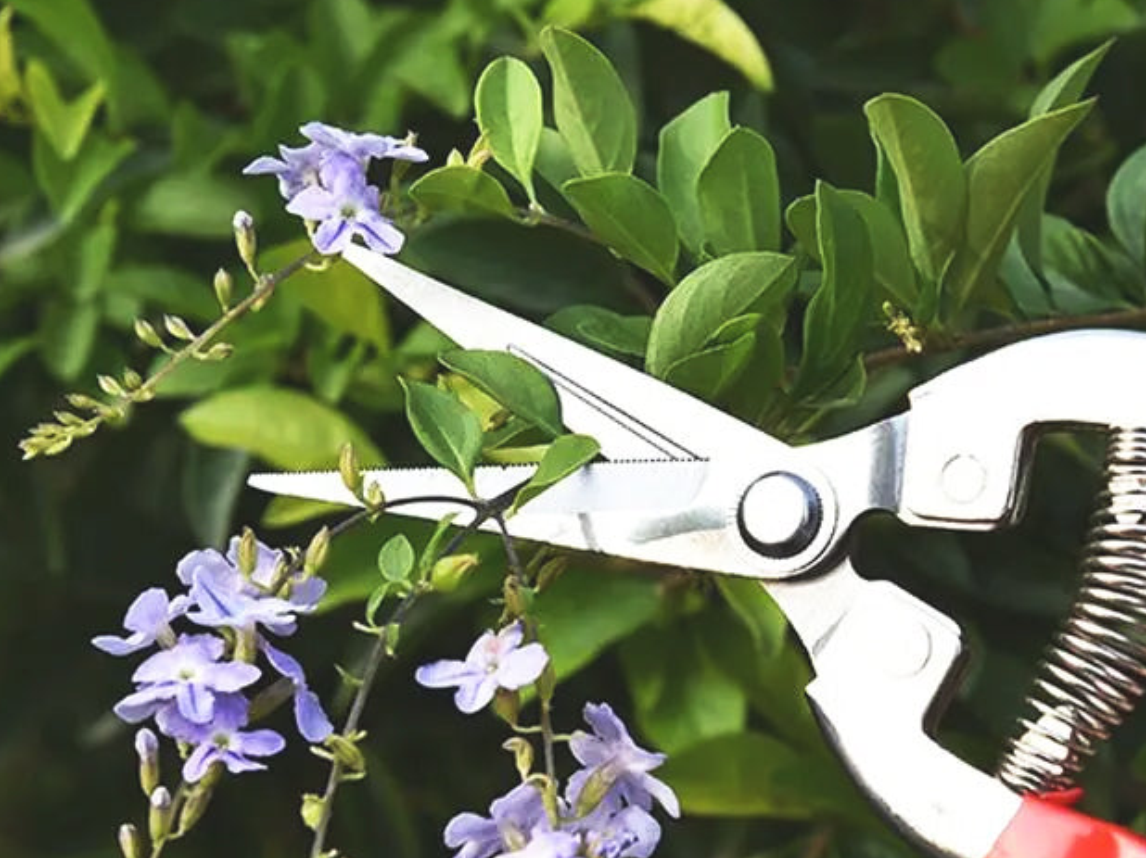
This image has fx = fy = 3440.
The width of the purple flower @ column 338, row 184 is 17 millimetres.
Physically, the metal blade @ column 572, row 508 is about 66 millimetres in length.
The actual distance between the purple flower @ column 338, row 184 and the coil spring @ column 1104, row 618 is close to 104 millimetres.
